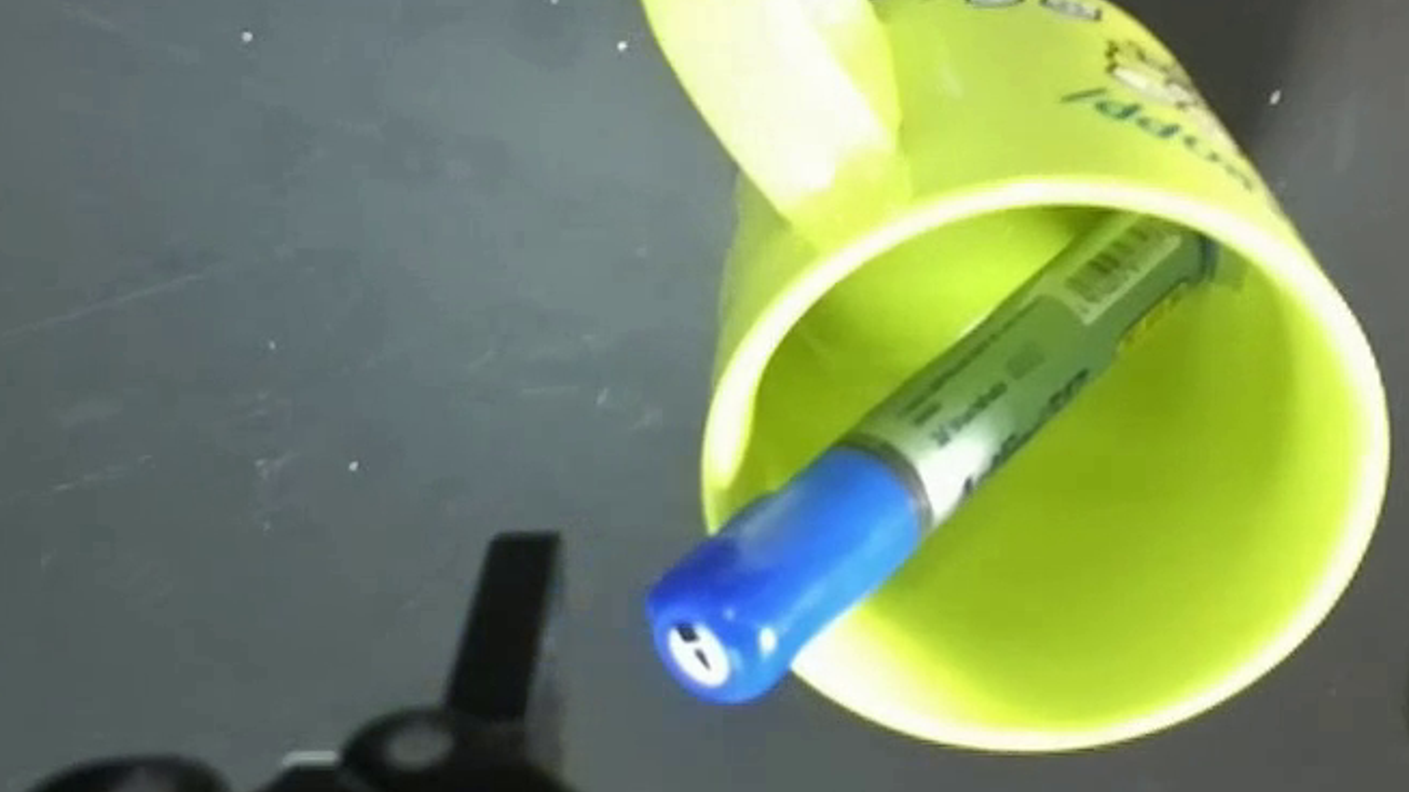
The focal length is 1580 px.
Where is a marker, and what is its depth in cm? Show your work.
Position in the image: (816, 540)
Edges: (885, 399), (972, 492)
Apparent size = sqrt((972 - 885)**2 + (492 - 399)**2) = 127 px
Real size ~ 1.7 cm
Depth = focal length * real size / apparent size = 1580 * 1.7 / 127 = 21.1 cm
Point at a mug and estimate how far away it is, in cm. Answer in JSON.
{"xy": [950, 115], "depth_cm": 20.4}
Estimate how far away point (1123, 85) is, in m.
0.21
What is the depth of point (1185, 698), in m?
0.21
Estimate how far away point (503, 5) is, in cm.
27.0
